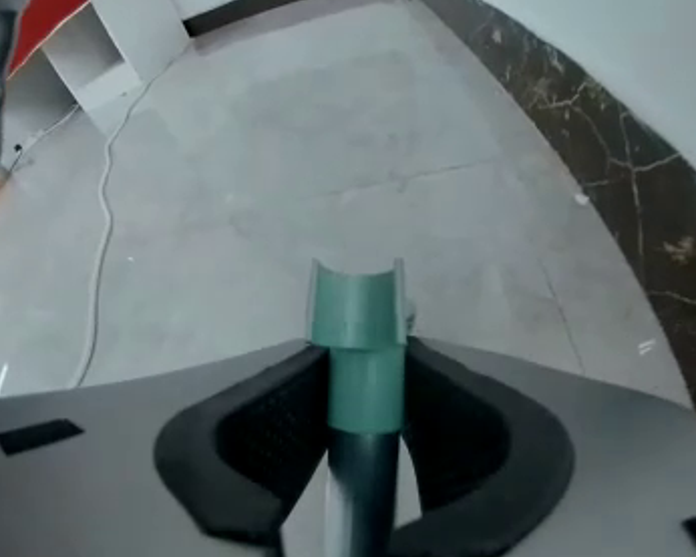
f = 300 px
Prompt: Which has the lower depth value, the white shelf located at (125, 11) or pixel (592, 109)? Return JSON.
Response: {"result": "pixel (592, 109)"}

Prompt: Which has the lower depth value, pixel (455, 256) or pixel (242, 85)? Return JSON.
Response: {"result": "pixel (455, 256)"}

Prompt: Which has the lower depth value, pixel (427, 77) or pixel (272, 69)? Return JSON.
Response: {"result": "pixel (427, 77)"}

Prompt: How far apart are pixel (272, 69) and the white shelf located at (125, 11) in real space, point to point, in cm? Return JSON.
Response: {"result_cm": 76.1}

Prompt: At what distance from the camera does pixel (206, 200) appear, in cm? Return JSON.
Response: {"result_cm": 34.9}

Prompt: Estimate the distance from the camera to pixel (246, 157). Report lengths in cm. Return JSON.
Response: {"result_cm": 37.4}

